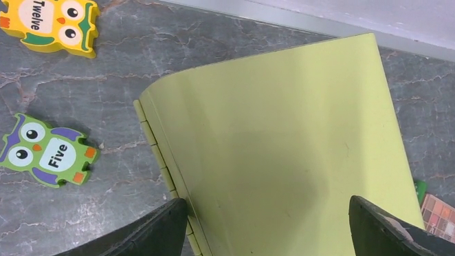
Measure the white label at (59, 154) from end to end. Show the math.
Actual span ~ 2.9 cm
Edge pixels: (52, 171), (66, 142)
Span in pixels = sqrt((66 - 52)**2 + (171 - 142)**2) = 32 px
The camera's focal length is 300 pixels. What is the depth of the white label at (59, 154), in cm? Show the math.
Depth = focal length * actual span / span in pixels = 300 * 2.9 / 32 = 27.2 cm
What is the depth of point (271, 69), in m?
0.15
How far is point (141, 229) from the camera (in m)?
0.10
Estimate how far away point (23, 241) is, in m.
0.27
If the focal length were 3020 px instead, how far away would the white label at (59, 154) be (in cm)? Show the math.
Depth = focal length * actual span / span in pixels = 3020 * 2.9 / 32 = 273.7 cm
